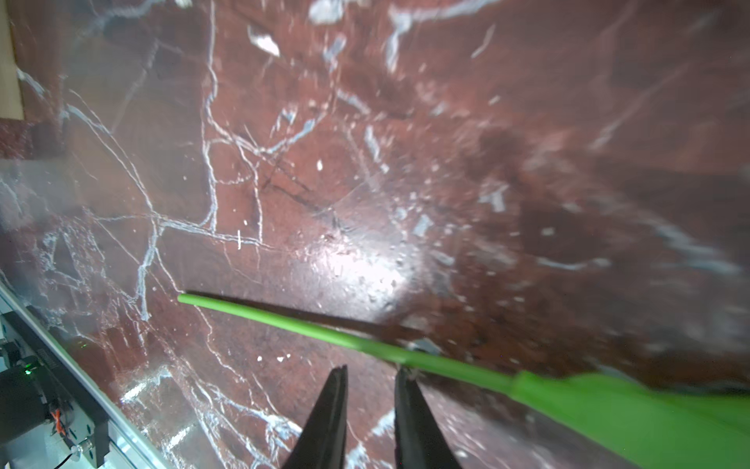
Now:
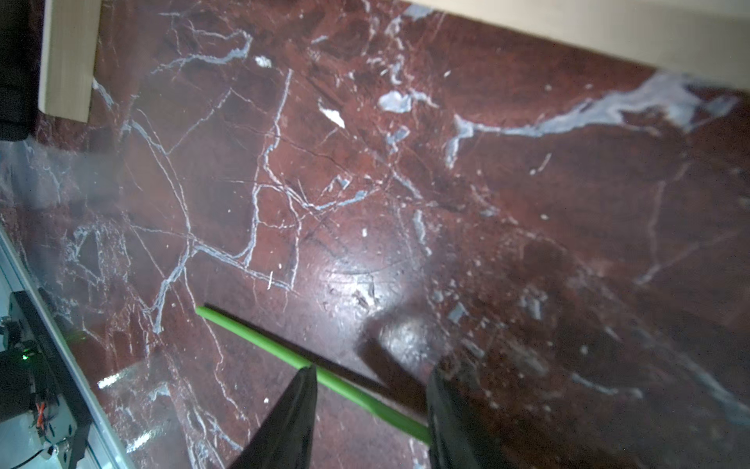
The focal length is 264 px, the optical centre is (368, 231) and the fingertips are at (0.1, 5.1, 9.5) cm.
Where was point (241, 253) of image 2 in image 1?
[205, 219]
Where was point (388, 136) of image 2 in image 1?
[325, 51]
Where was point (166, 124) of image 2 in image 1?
[102, 100]
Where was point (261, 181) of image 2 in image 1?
[209, 137]
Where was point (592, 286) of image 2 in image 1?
[549, 163]
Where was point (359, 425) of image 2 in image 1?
[347, 360]
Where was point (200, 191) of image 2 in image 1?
[152, 164]
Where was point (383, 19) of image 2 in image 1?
out of view
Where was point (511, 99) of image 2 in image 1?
out of view
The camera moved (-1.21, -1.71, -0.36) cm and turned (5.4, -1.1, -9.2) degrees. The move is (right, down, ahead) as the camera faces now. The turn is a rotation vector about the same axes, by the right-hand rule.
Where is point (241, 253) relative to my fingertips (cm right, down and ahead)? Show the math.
Match in image 1: (205, 219)
Lens distortion: small
Corrected for the turn = (205, 219) rotated by (-5.4, 1.1, 9.2) degrees = (215, 219)
Shift in y = 219 - 253 = -34 px
Pixels from centre = 219 - 231 = -12 px
Depth = (focal length × move down - pixels from centre × move ahead) / shift = (264 × (-1.71) - (-12) × (-0.36)) / (-34) = (-451.44 - 4.32) / (-34) = -455.76 / (-34) = 13.4 cm
Right of the camera = (x - centre x) × depth / focal length = (241 - 368) × 13.4 / 264 = -6.4 cm
Down from the camera = (y - centre y) × depth / focal length = (253 - 231) × 13.4 / 264 = 1.1 cm
From the fingertips = (right, down, depth) - fingertips = (-6.4, 1.1, 13.4) - (0.1, 5.1, 9.5) = (-6.5, -4.0, 3.9) cm
Would closing now pinch that exact spot? no
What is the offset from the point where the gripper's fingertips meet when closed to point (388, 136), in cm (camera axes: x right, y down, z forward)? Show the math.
Match in image 1: (325, 51)
Lens distortion: small
Corrected for the turn = (325, 51) rotated by (-5.4, 1.1, 9.2) degrees = (358, 82)
Shift in y = 82 - 136 = -54 px
Pixels from centre = 82 - 231 = -149 px
Depth = (focal length × move down - pixels from centre × move ahead) / shift = (264 × (-1.71) - (-149) × (-0.36)) / (-54) = (-451.44 - 53.64) / (-54) = -505.08 / (-54) = 9.4 cm
Right of the camera ≈ 0.7 cm
Down from the camera ≈ -3.1 cm
From the fingertips = (right, down, depth) - fingertips = (0.7, -3.1, 9.4) - (0.1, 5.1, 9.5) = (0.6, -8.2, -0.1) cm
Would closing now pinch that exact spot? no
